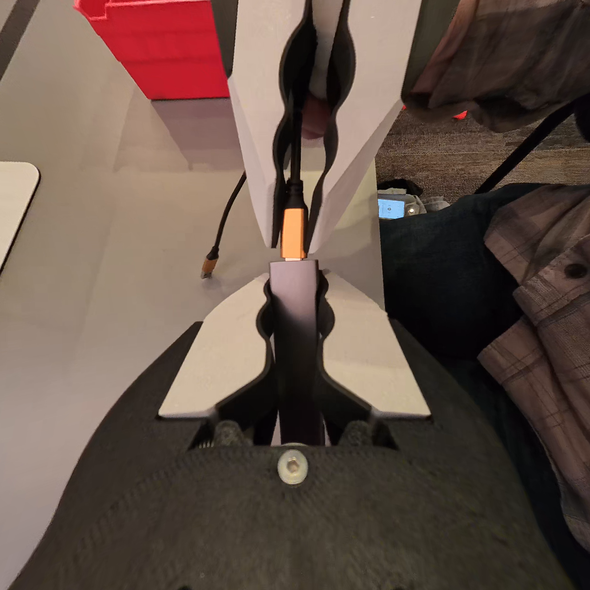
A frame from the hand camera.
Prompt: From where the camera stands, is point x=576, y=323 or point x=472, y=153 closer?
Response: Point x=576, y=323.

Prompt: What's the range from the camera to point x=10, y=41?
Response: Roughly 415 millimetres.

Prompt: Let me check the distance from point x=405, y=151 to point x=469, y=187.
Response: Roughly 317 millimetres.

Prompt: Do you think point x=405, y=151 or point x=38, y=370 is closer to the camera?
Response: Point x=38, y=370.

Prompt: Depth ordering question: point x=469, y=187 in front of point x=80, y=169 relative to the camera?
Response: No.

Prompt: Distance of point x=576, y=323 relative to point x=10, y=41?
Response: Roughly 854 millimetres.

